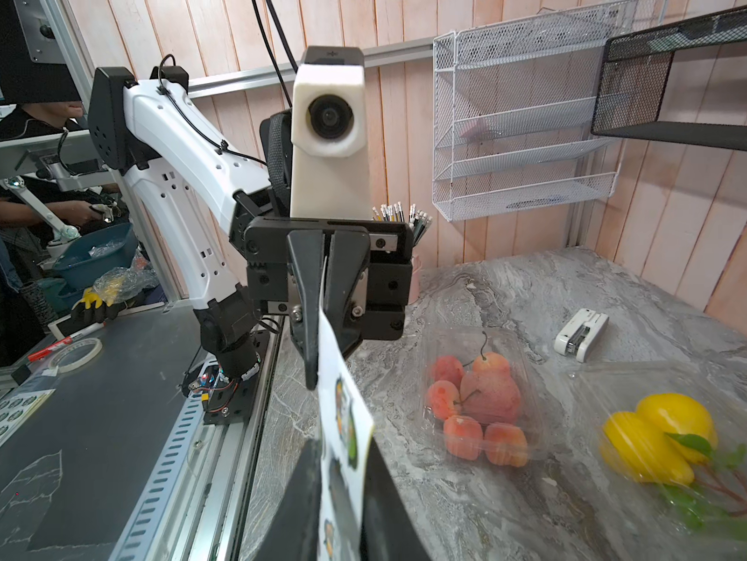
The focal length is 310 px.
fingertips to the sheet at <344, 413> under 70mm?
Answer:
Yes
